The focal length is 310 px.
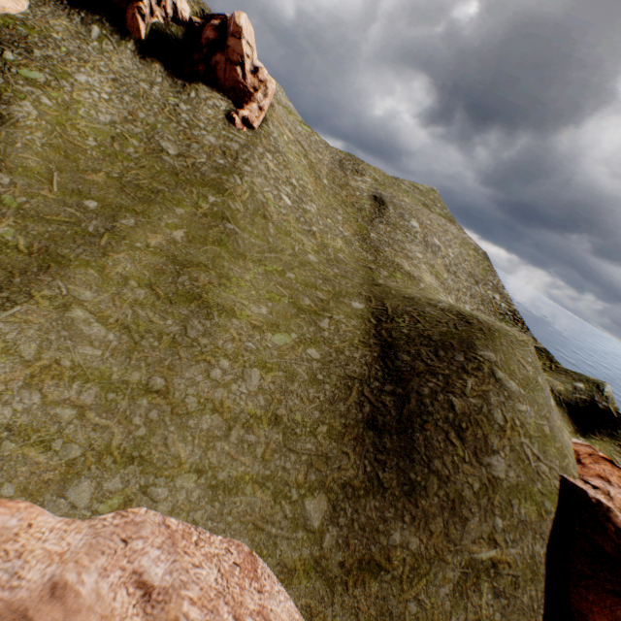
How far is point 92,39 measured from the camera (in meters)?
31.0

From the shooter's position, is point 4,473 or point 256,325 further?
point 256,325

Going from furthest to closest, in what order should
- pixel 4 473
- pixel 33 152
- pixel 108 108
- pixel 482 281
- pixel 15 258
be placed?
pixel 482 281 > pixel 108 108 > pixel 33 152 > pixel 15 258 > pixel 4 473

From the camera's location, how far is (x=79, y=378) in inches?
570

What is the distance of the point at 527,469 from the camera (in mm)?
18719

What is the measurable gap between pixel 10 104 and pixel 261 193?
19.0 meters

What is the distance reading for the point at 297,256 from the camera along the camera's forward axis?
1128 inches

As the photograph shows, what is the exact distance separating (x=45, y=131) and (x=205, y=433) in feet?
81.1

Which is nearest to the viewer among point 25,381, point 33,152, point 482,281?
point 25,381

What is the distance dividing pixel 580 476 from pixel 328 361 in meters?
18.8

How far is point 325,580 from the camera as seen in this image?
14.0 metres

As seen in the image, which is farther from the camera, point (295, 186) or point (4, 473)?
point (295, 186)

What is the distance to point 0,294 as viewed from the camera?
15.2m

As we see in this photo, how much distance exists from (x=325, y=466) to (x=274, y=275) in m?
14.5

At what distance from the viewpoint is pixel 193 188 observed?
87.0ft

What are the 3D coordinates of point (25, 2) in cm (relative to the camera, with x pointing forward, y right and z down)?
(2892, -2653, -2870)

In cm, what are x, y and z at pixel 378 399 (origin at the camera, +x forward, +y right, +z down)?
(1950, 430, 558)

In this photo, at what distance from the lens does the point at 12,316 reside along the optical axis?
575 inches

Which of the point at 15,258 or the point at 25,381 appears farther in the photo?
the point at 15,258

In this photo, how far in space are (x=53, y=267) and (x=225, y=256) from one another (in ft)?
33.5

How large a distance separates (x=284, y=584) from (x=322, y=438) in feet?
21.6

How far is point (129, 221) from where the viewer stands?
21453 millimetres

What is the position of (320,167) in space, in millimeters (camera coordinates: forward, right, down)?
(48344, 1586, -22283)
